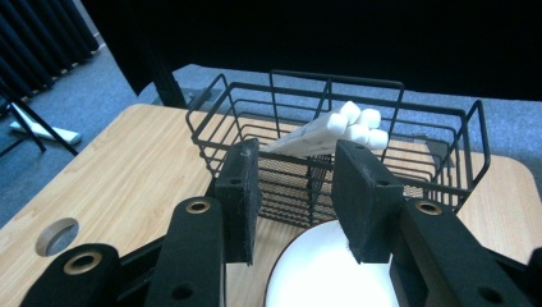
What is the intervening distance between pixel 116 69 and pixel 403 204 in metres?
2.218

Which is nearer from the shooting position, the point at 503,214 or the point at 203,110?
the point at 503,214

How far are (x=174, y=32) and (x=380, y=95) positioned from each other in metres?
0.974

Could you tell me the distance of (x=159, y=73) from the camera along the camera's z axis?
132.6 centimetres

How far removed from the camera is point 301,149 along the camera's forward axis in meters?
0.163

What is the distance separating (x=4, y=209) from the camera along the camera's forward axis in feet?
3.883

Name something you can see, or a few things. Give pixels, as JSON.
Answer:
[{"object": "black wire basket", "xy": [312, 182]}]

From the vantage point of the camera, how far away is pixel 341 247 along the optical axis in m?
0.190

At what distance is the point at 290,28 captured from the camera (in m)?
0.975

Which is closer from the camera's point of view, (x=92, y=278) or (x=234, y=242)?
(x=92, y=278)

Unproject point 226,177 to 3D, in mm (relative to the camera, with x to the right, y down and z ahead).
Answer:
(-13, 7, 79)

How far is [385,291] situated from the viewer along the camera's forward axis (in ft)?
0.585

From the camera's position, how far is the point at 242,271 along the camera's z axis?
0.915 feet

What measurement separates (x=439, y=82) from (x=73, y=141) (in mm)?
1623

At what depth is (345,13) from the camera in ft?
2.838

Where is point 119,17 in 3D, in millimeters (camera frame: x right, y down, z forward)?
(-628, -567, 1141)

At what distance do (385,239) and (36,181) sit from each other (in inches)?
64.48

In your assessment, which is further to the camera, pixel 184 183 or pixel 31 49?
pixel 31 49
